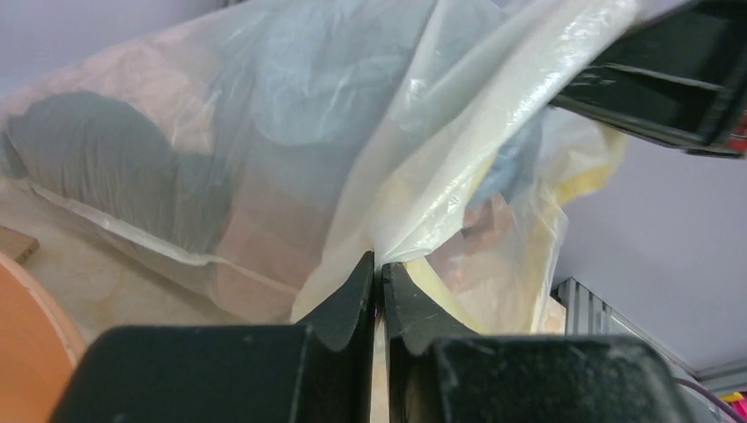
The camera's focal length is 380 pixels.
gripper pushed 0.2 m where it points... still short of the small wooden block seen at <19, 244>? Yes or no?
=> No.
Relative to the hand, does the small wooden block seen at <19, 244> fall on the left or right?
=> Left.
